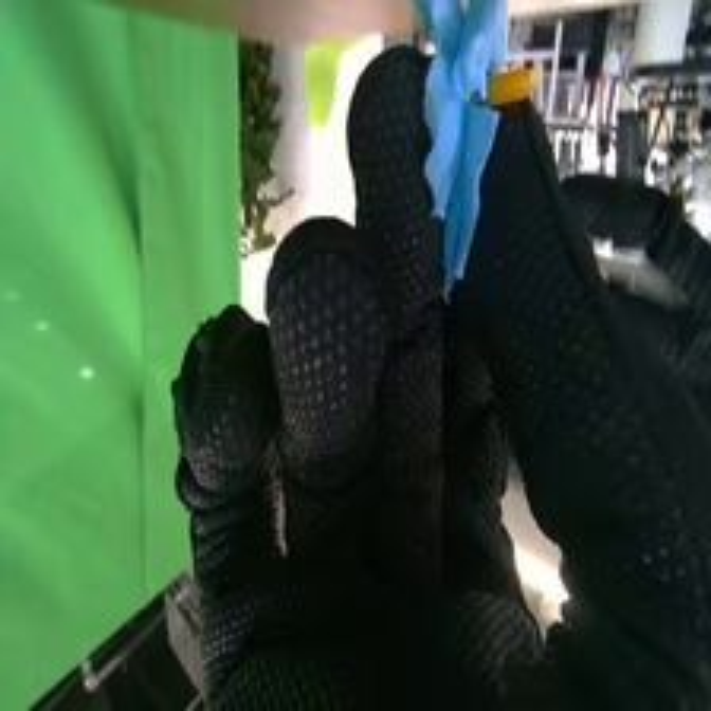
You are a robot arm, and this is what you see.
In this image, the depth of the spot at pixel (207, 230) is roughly 126.2 centimetres.
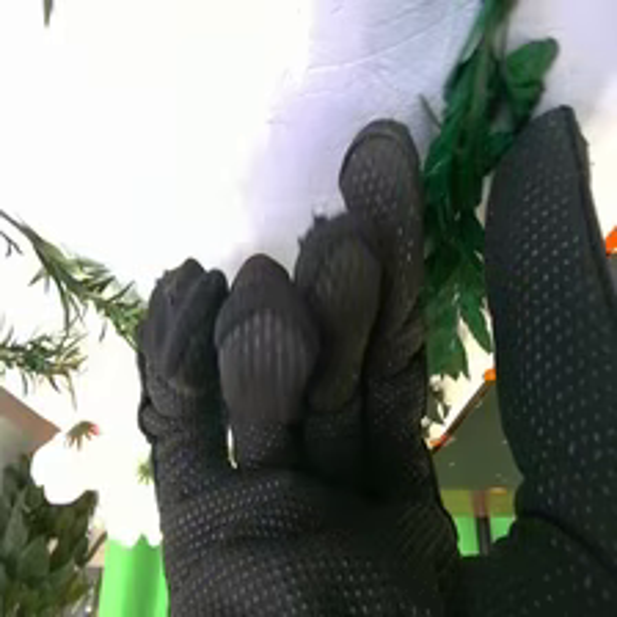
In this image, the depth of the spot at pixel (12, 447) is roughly 253.5 centimetres.
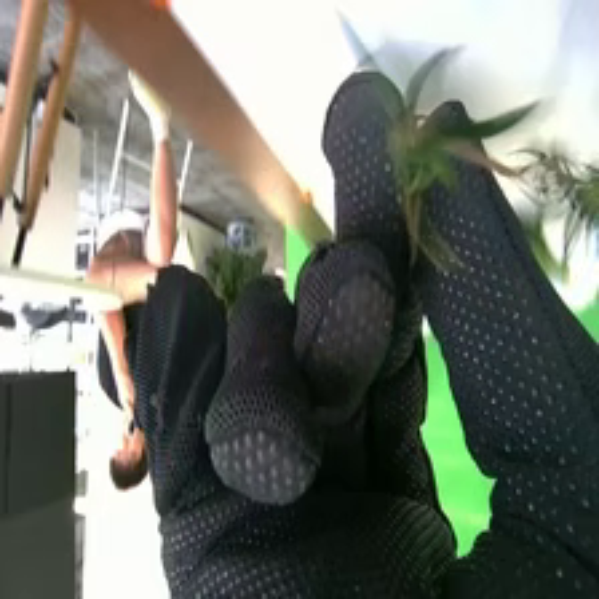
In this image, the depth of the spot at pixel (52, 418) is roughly 65.8 centimetres.
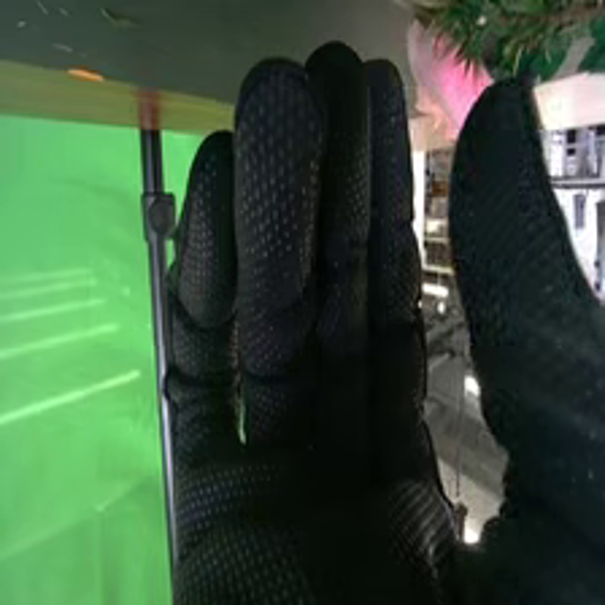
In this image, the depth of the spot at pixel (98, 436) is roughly 100.2 centimetres.
